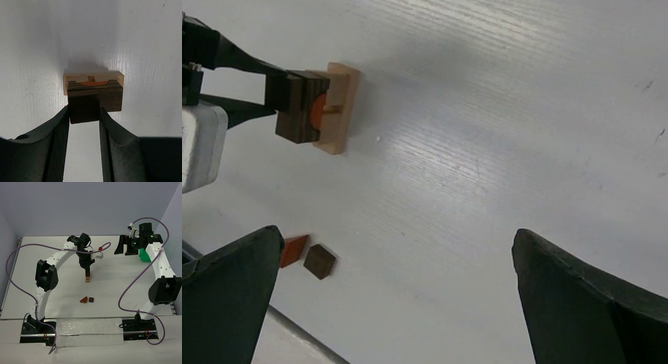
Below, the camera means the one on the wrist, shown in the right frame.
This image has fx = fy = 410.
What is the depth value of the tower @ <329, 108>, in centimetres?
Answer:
38.4
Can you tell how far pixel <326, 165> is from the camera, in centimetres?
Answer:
44.3
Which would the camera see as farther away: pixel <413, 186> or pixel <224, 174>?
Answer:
pixel <224, 174>
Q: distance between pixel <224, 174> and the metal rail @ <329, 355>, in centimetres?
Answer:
27.2
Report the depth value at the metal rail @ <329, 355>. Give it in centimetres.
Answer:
50.1
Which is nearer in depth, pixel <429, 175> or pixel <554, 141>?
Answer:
pixel <554, 141>
